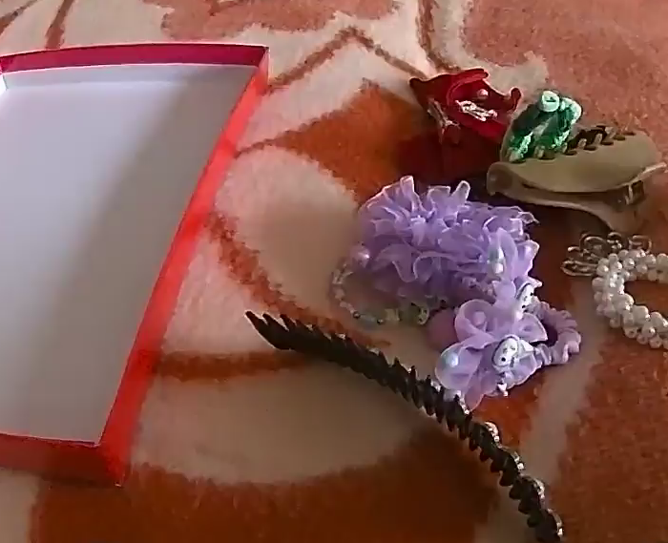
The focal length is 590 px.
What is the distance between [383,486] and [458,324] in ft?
0.207

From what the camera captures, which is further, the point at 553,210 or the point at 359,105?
the point at 359,105

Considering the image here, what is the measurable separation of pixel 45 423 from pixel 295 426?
0.306 feet

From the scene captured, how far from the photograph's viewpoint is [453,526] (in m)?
0.177

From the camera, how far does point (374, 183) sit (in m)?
0.308

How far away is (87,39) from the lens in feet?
1.385

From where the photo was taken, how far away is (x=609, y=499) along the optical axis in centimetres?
17.6

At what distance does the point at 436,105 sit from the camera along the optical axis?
0.352 m

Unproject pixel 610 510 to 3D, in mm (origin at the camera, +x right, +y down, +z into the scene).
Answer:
(95, 79, 174)

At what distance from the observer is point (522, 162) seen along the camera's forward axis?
0.281m

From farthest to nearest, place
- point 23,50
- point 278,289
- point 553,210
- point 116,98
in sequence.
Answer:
point 23,50
point 116,98
point 553,210
point 278,289

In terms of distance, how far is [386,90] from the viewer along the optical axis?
1.261ft

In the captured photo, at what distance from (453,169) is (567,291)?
9.4cm

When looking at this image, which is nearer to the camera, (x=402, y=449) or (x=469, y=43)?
(x=402, y=449)

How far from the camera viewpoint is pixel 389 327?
0.240 metres

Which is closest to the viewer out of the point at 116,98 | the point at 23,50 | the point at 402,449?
the point at 402,449

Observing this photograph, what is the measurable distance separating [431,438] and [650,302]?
0.123 meters

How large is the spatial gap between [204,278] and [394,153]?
0.138 metres

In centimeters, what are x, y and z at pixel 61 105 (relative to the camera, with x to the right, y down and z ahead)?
(-18.1, -11.7, 35.4)

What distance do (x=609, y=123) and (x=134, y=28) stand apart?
362 mm

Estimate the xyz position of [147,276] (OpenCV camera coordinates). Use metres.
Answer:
(-0.081, 0.000, 0.246)

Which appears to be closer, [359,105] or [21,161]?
[21,161]

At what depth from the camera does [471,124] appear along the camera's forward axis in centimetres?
32.5
